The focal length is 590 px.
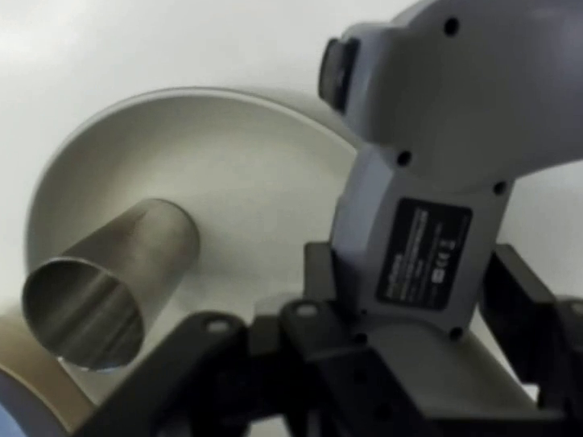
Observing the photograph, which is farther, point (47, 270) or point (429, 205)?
point (47, 270)

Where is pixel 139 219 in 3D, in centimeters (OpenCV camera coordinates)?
(-7.8, 0.0, 30.5)

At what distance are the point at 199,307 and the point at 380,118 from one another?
246mm

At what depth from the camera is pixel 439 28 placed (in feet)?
0.428

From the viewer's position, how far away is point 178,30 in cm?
29.7

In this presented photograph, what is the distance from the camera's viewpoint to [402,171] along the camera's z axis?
0.466ft

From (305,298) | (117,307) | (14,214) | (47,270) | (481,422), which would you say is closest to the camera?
(481,422)

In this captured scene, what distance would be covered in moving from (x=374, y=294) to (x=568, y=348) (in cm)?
5.6

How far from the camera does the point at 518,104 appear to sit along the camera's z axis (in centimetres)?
13.6

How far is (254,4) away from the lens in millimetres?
282

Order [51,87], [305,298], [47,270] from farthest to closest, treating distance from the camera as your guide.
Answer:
[51,87]
[47,270]
[305,298]

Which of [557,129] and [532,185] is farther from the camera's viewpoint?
[532,185]

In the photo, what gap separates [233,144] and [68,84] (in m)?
0.101

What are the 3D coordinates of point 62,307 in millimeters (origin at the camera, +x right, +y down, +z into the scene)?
(-111, 43, 289)

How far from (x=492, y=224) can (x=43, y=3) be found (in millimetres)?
268

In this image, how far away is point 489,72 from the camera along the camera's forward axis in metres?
0.134

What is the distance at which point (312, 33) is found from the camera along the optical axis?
0.280 metres

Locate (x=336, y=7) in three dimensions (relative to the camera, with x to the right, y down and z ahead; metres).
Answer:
(0.021, -0.098, 0.273)

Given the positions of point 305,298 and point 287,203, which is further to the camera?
point 287,203

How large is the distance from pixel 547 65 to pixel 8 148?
1.042 feet

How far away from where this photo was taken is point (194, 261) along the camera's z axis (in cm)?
33.3

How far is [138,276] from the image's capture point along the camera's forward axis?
264 millimetres

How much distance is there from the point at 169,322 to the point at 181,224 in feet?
0.248
